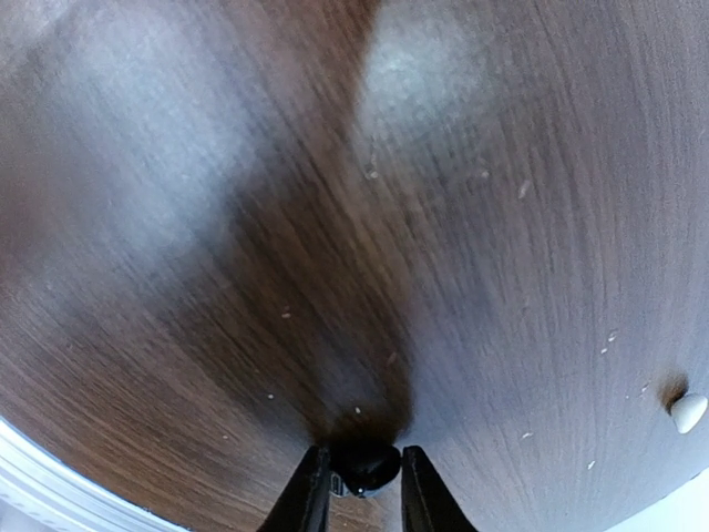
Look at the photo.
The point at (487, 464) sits 115 mm from the camera.
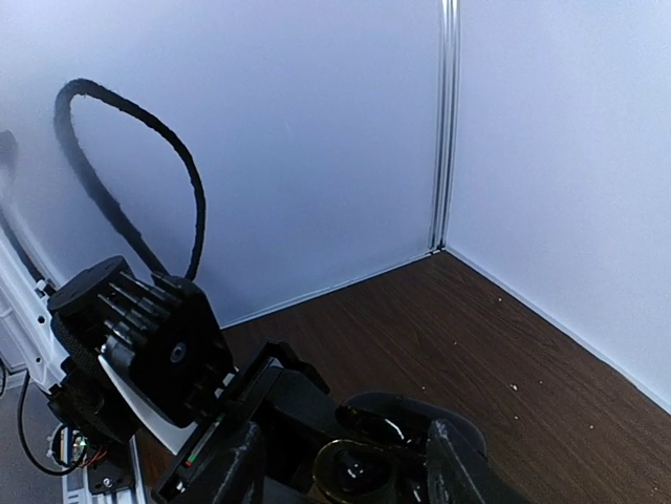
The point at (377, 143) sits 661 mm from the camera.
